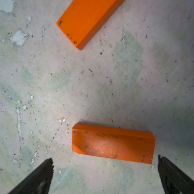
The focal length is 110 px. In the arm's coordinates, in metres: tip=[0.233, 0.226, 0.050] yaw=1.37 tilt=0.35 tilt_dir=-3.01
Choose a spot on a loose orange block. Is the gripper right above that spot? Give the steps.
Loose orange block: at (114, 144)
Going straight down, the gripper lands at: (106, 148)
Gap right in the picture ~ 0.008 m
Gap up in the picture ~ 0.005 m
Picture right, in the arm's axes = (cos(yaw), sin(yaw)) = (cos(1.37), sin(1.37)) = (0.199, 0.980)
Picture up, in the arm's axes = (-sin(yaw), cos(yaw)) = (-0.980, 0.199)
Move = gap right * picture right + gap up * picture up = 0.008 * (0.199, 0.980) + 0.005 * (-0.980, 0.199) = (-0.003, 0.009) m
New position = tip + move = (0.233, 0.226) + (-0.003, 0.009) = (0.230, 0.235) m
Distance to move = sqrt((-0.003)**2 + 0.009**2) = 0.009 m
Lined up (within 0.02 m)? 0.009 < 0.02, so yes
